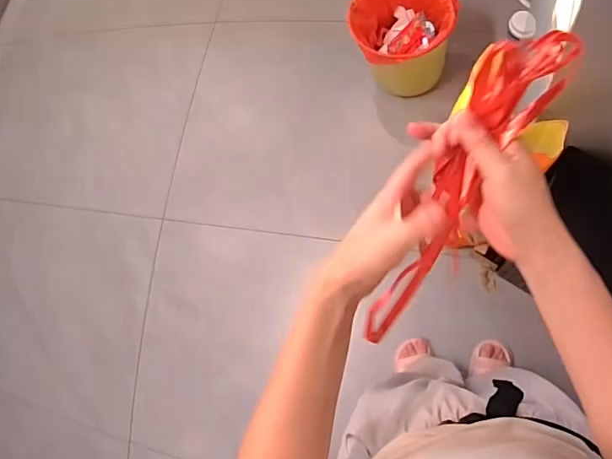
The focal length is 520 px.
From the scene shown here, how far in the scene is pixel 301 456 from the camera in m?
0.400

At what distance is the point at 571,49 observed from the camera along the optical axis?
0.341 metres

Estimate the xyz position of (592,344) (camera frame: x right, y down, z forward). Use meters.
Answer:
(0.207, 0.084, 0.330)

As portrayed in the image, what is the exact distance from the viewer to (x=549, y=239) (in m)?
0.348

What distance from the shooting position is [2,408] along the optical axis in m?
1.587

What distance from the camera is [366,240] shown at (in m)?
0.416

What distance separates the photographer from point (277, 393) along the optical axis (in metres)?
0.420

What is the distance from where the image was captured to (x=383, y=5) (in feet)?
4.442

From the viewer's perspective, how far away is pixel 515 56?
1.105 ft

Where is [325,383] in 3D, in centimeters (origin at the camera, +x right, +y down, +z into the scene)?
(1.5, 12.9, 42.5)

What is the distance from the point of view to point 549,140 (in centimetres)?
83.1

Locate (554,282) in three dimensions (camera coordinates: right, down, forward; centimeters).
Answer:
(18.5, 3.9, 35.6)
